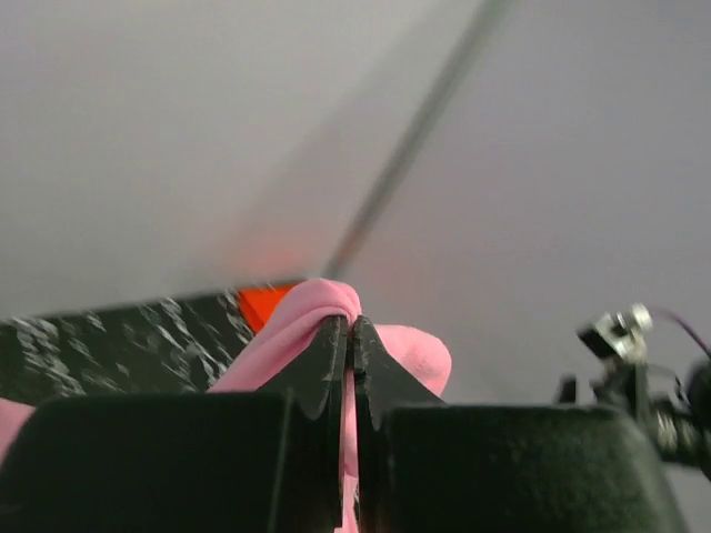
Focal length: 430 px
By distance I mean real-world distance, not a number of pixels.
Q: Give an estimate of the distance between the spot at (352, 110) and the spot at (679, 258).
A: 59.7 cm
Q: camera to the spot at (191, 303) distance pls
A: 83.6 cm
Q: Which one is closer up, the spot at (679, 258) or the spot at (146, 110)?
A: The spot at (146, 110)
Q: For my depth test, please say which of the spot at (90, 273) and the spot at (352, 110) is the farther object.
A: The spot at (352, 110)
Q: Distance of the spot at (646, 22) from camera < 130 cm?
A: Yes
